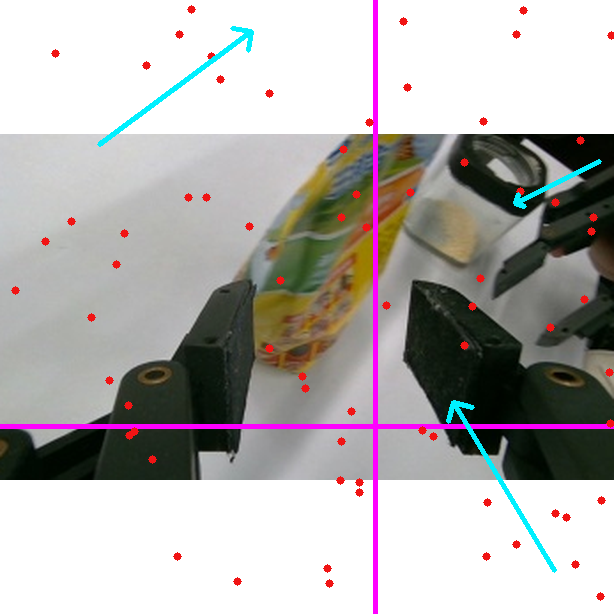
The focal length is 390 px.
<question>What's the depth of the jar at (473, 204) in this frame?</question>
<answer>around 28.7 cm</answer>
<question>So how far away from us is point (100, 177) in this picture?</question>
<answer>around 25.2 cm</answer>
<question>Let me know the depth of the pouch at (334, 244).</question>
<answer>around 12.2 cm</answer>
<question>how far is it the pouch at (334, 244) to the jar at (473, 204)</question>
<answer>around 20.8 cm</answer>
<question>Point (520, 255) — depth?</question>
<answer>around 24.6 cm</answer>
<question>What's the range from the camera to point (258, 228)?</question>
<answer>around 28.0 cm</answer>
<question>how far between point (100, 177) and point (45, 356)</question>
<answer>around 13.0 cm</answer>
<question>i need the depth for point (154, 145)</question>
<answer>around 28.3 cm</answer>
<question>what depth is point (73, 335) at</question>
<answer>around 19.7 cm</answer>
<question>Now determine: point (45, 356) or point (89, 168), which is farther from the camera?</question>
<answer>point (89, 168)</answer>
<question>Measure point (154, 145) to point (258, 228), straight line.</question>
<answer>around 10.2 cm</answer>
